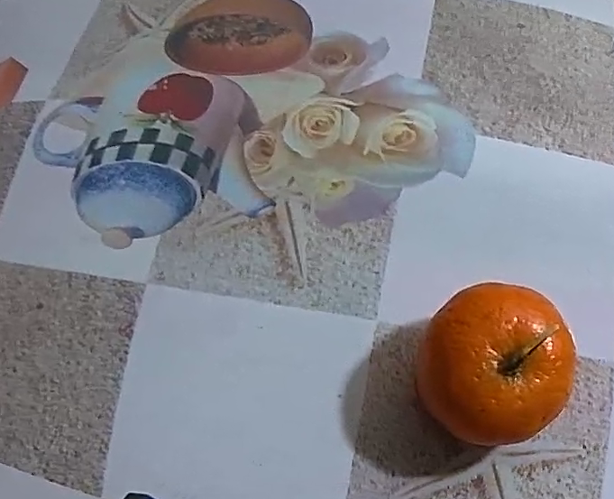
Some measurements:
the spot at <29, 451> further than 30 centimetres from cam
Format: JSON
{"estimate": false}
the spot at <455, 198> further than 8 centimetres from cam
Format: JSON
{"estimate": true}
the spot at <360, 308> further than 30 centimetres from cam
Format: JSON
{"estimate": false}
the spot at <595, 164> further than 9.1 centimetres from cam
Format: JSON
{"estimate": true}
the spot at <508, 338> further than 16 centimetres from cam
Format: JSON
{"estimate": false}
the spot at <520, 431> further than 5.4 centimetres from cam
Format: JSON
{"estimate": true}
